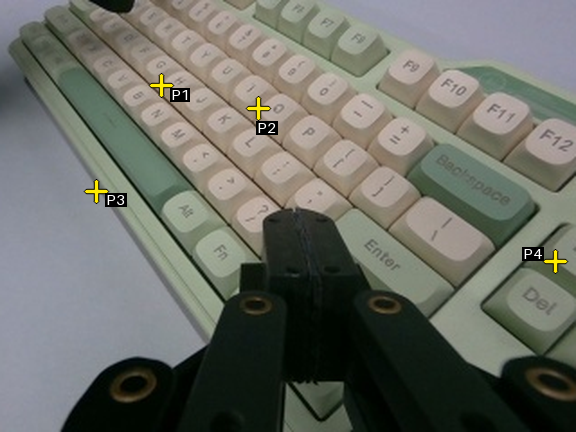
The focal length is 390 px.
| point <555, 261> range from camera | 4 inches |
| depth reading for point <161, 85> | 7 inches |
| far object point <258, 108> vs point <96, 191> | point <96, 191> |
